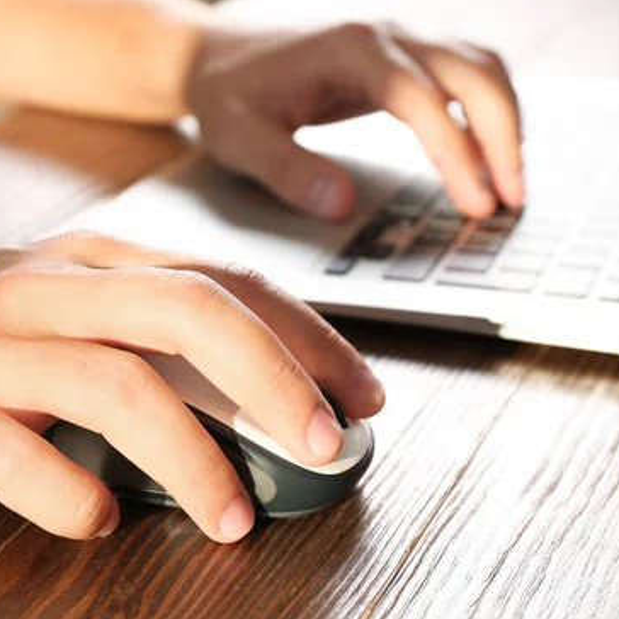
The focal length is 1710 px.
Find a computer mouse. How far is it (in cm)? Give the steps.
Position in the image: (237, 446)
Endpoints: (53, 429), (363, 470)
Size in pixels = √((363 − 53)² + (470 − 429)²) = 313 px
Real size ≈ 9.8 cm
Depth = focal length × real size ÷ size in pixels = 1710 × 9.8 ÷ 313 = 53.5 cm
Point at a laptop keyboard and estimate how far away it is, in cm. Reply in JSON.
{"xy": [556, 221], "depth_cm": 65.3}
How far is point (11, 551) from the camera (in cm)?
53.7
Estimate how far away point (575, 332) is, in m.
0.59
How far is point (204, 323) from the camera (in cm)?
52.2
